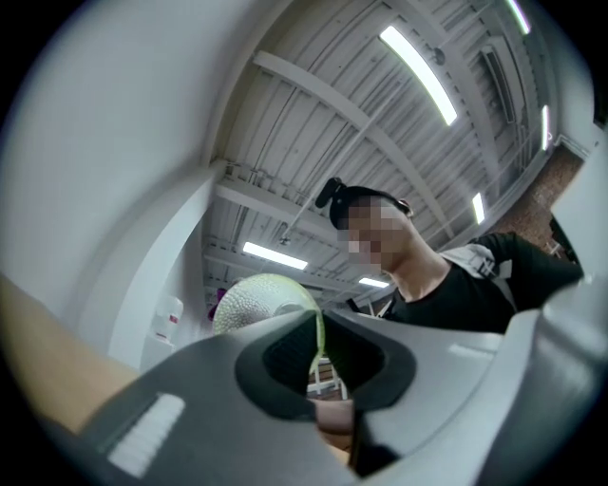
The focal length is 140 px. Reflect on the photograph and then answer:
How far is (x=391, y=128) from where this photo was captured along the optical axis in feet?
4.602

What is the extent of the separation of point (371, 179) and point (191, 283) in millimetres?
3579

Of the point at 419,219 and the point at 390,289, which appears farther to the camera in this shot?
the point at 390,289

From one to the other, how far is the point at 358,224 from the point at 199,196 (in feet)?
4.918

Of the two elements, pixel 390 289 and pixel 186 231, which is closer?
pixel 186 231

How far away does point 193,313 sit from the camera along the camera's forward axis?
2459 mm

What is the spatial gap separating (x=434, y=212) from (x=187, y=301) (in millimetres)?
4863

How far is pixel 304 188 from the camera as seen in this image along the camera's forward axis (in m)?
2.007

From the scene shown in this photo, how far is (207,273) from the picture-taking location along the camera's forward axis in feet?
10.506

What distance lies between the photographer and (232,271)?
10.567 feet

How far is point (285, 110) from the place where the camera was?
4.109 feet

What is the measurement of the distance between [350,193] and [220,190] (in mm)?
1815

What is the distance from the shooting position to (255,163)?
167.7 cm

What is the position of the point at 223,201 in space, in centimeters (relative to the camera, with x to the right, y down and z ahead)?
(-140.2, -62.2, 203.7)

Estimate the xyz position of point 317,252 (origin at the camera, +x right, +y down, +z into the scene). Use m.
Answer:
(0.130, 0.249, 3.124)

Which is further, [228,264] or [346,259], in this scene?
[346,259]

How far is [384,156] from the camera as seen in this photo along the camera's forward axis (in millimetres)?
1676

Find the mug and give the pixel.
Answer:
(258,301)
